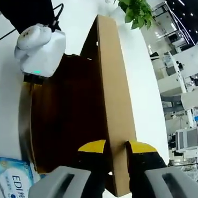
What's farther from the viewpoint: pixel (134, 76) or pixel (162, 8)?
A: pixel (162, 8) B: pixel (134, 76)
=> A: pixel (162, 8)
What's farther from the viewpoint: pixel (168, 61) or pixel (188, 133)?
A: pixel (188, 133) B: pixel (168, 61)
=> B: pixel (168, 61)
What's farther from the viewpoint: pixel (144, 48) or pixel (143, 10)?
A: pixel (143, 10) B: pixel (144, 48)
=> B: pixel (144, 48)
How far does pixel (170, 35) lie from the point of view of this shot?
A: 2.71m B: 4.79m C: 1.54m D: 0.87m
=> B: 4.79m
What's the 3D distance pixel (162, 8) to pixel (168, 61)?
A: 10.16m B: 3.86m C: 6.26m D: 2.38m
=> B: 3.86m
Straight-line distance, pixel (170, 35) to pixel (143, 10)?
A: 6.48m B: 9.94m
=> A: 6.48m
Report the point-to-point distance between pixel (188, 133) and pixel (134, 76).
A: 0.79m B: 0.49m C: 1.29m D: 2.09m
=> D: 2.09m
